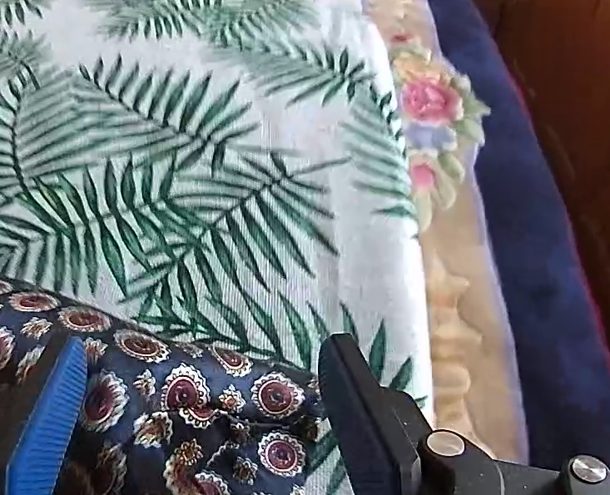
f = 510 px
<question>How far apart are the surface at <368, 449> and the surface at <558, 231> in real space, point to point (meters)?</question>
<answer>~0.62 meters</answer>
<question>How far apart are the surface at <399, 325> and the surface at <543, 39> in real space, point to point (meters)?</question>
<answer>~1.63 meters</answer>
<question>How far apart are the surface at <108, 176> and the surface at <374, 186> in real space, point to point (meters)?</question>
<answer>~0.12 meters</answer>
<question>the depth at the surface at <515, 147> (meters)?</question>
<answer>~0.71 meters</answer>
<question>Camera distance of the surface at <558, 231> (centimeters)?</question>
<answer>~61 centimeters</answer>
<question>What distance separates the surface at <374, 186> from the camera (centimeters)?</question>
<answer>~23 centimeters</answer>
